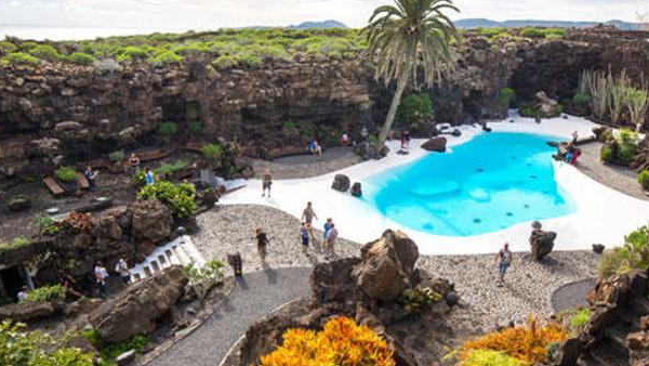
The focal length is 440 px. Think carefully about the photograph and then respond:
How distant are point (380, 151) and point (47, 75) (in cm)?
2299

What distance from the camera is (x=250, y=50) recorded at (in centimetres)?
4021

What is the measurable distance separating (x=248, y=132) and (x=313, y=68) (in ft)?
24.8

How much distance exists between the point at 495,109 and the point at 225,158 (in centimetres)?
3216

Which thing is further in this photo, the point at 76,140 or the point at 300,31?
the point at 300,31

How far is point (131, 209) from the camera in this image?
2260 centimetres

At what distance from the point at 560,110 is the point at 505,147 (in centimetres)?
1378

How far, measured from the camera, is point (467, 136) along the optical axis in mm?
42393

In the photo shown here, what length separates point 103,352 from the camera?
15096 mm

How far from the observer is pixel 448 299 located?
16748 mm

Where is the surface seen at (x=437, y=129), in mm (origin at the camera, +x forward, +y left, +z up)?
(43089, -11315, 5283)

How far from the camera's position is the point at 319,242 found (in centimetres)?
2219

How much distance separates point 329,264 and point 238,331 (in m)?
4.03

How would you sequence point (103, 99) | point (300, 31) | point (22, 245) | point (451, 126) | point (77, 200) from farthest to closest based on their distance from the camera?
point (300, 31) → point (451, 126) → point (103, 99) → point (77, 200) → point (22, 245)

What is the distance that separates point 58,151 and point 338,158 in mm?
18425

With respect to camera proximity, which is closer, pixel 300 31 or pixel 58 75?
pixel 58 75

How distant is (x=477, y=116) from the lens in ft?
156

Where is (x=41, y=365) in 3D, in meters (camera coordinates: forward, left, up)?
(7.07, 4.38, -2.86)

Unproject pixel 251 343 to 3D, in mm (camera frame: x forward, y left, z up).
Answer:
(13309, 2190, -4903)

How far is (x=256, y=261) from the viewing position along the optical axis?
20.3 meters

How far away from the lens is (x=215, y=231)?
920 inches

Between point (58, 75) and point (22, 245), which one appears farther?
point (58, 75)

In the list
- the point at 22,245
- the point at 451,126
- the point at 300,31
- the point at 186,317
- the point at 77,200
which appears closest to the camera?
the point at 186,317
